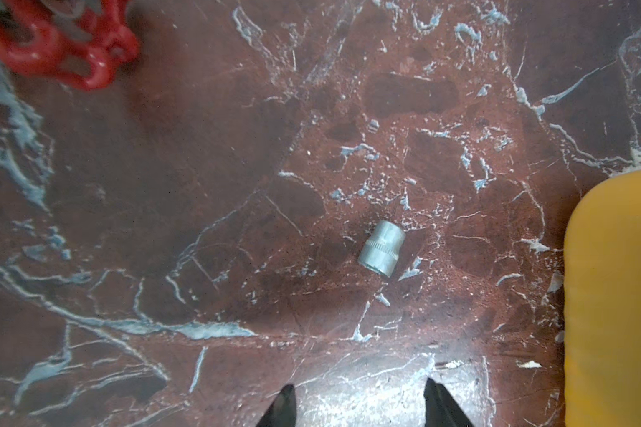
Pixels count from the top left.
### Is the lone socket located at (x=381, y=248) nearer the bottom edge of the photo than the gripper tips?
No.

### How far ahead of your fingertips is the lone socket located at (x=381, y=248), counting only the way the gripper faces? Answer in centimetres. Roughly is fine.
Approx. 6 centimetres.

